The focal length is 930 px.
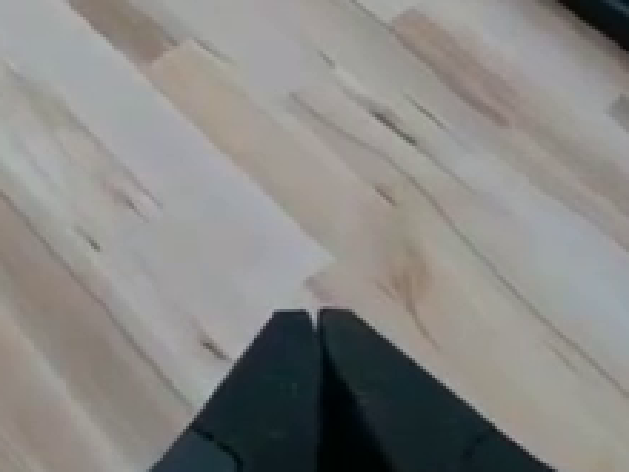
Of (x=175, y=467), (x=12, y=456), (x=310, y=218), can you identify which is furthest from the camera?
(x=310, y=218)

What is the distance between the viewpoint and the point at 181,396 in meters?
0.382

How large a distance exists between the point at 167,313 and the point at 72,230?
0.061 metres

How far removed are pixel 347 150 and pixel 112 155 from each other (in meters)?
0.117

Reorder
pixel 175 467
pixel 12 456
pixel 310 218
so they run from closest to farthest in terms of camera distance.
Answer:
pixel 175 467, pixel 12 456, pixel 310 218

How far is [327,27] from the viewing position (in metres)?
0.518

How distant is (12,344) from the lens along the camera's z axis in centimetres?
38.2

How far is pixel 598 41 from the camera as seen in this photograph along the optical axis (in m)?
0.539

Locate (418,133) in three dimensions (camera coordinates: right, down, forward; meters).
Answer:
(0.052, -0.053, 0.483)

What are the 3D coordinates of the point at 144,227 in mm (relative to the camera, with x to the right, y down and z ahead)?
(-79, -4, 425)

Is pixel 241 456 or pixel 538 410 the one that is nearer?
pixel 241 456

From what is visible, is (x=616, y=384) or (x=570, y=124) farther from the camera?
(x=570, y=124)

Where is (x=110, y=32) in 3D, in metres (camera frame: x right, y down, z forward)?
(-0.112, -0.111, 0.496)

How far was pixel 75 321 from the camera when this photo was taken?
393 mm

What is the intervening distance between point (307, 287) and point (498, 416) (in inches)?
3.83

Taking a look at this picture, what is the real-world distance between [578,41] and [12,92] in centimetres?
31.4

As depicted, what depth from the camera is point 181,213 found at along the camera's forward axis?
433mm

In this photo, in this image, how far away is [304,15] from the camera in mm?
520

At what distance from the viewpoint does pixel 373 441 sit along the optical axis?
75 mm

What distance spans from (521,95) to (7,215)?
0.902 ft

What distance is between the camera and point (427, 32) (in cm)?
52.5

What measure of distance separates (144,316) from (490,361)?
0.496 feet
